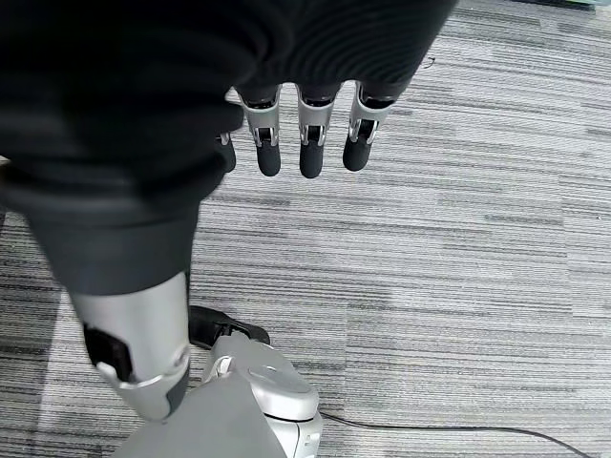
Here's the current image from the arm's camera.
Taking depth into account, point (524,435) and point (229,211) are 688 mm apart.
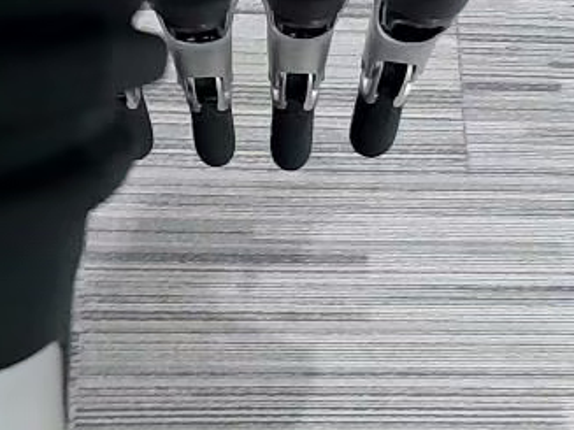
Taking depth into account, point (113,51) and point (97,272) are 590 mm apart.
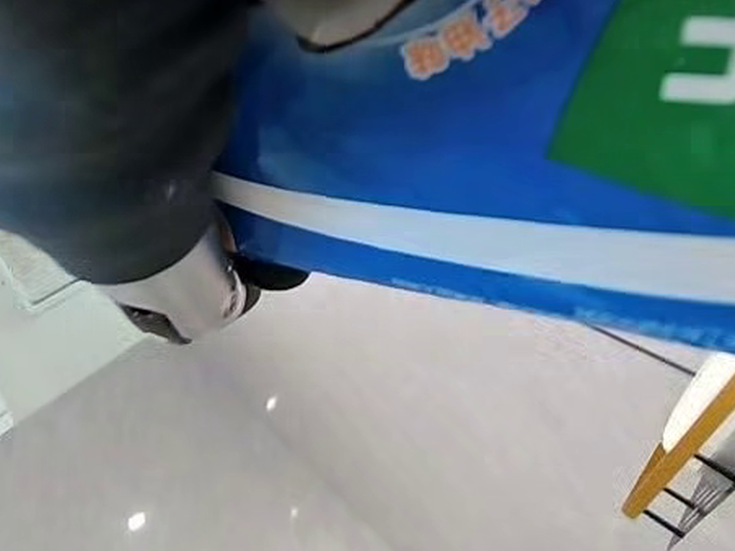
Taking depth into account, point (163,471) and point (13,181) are 1666 mm apart.
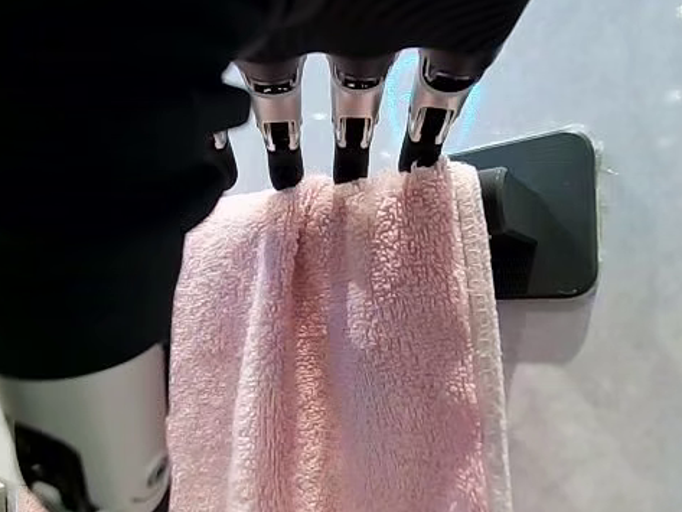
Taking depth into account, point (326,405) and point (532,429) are 144 mm apart.
